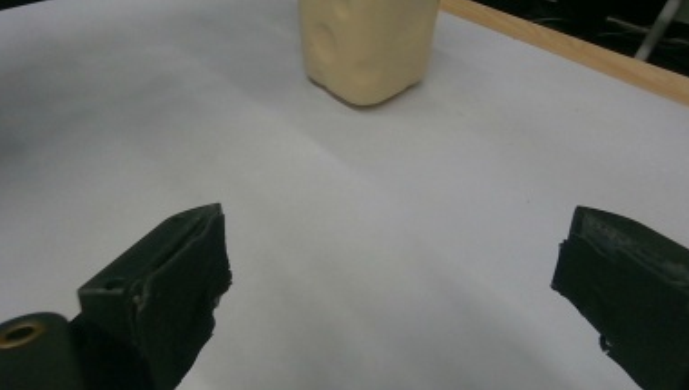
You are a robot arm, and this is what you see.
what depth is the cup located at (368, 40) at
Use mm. Approx. 261 millimetres
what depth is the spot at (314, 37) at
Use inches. Approx. 11.4 inches
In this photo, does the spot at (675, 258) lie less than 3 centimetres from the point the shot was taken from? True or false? False
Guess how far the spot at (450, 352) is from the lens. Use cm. Approx. 17.9 centimetres
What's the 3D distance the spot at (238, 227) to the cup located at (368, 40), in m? Approx. 0.147 metres
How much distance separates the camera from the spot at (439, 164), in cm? Approx. 26.6 centimetres
